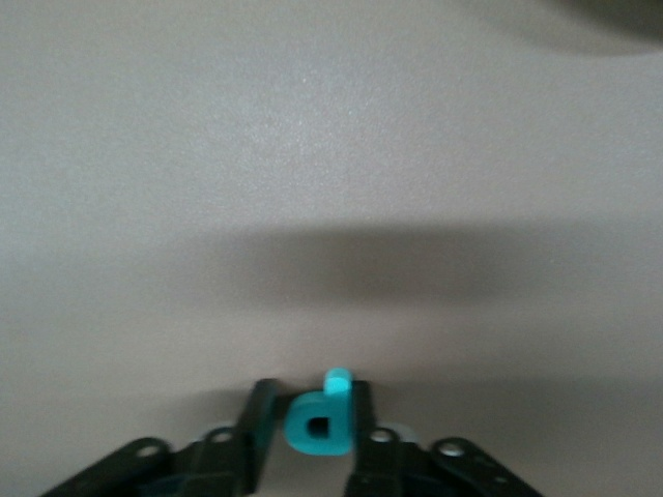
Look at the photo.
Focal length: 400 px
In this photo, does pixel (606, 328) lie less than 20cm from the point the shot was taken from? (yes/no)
Yes
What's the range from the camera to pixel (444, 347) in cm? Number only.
15.0
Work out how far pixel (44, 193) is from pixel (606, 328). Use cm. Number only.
21.7
